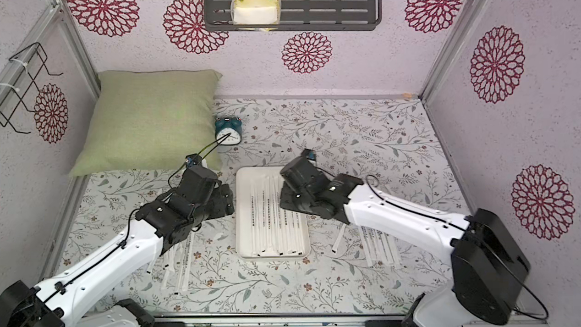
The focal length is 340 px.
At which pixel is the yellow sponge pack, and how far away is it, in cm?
(253, 8), 92.1 cm
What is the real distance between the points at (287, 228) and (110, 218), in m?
0.492
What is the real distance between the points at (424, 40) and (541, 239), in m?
0.650
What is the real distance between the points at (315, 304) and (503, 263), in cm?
44.7
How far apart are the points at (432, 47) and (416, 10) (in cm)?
16.2
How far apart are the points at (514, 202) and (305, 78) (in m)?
0.705
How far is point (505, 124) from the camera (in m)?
0.905
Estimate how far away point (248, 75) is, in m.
1.226
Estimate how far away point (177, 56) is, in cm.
115.5
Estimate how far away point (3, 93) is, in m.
0.739
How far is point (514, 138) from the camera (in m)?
0.876
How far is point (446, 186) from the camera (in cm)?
101.0
